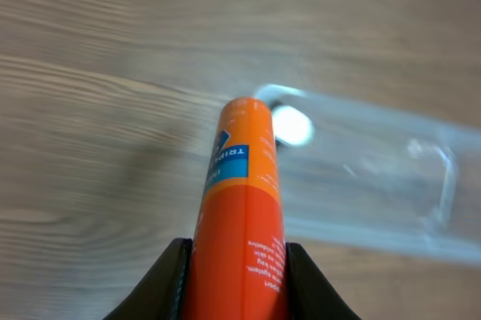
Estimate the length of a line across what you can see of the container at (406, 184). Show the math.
Physical span ≈ 18.2 cm
Edges: (378, 248), (405, 112)
Span in the image = sqrt((405 - 378)^2 + (248 - 112)^2) = 139 px
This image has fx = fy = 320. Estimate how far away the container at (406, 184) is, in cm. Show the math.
Depth = focal length * physical span / span in the image = 320 * 18.2 / 139 = 41.9 cm
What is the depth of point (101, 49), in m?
0.356
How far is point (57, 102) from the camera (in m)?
0.350
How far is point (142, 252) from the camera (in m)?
0.369
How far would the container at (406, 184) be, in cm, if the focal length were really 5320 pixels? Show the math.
Depth = focal length * physical span / span in the image = 5320 * 18.2 / 139 = 696.6 cm
